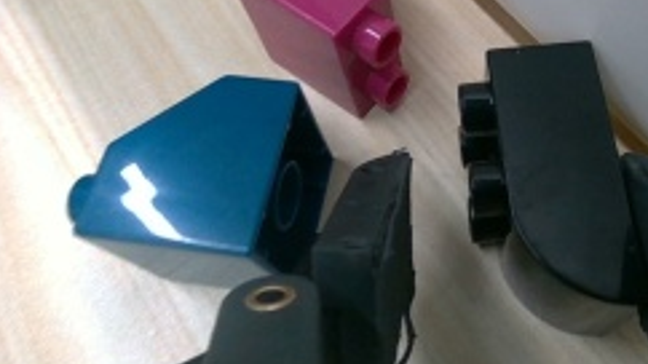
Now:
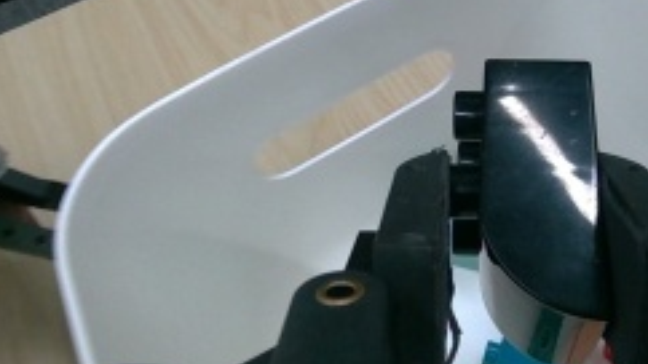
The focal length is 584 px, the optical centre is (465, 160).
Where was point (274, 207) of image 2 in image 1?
out of view
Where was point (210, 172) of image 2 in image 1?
out of view
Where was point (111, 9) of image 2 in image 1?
out of view
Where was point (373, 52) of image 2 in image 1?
out of view
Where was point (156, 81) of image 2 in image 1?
out of view
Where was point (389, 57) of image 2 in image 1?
out of view
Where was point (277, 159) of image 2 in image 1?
out of view
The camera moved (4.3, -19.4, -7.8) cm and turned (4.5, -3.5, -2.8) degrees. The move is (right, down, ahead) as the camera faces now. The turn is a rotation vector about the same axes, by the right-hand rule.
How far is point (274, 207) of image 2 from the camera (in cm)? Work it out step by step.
Match in image 1: out of view, so can't triangulate
Depth by eye: about 22.5 cm
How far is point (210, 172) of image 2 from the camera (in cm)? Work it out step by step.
Match in image 1: out of view, so can't triangulate
Depth by eye: about 19.0 cm
